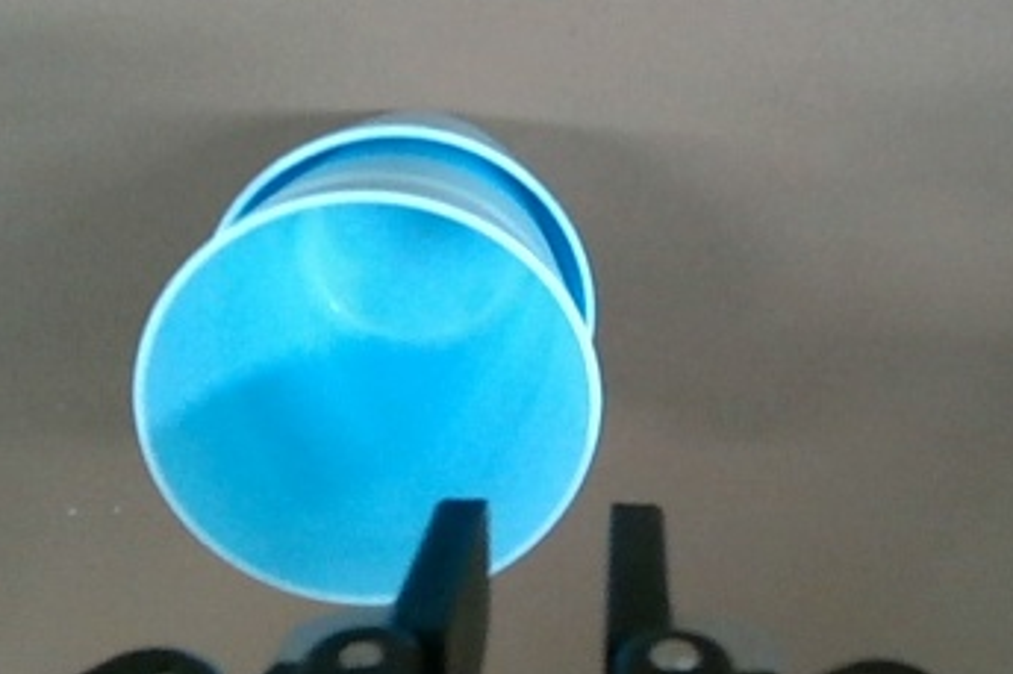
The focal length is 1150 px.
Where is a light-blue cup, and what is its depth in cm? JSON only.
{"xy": [369, 351], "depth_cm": 27.6}
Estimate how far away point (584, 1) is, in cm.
29.2
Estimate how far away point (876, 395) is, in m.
0.33
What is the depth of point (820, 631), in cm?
34.2
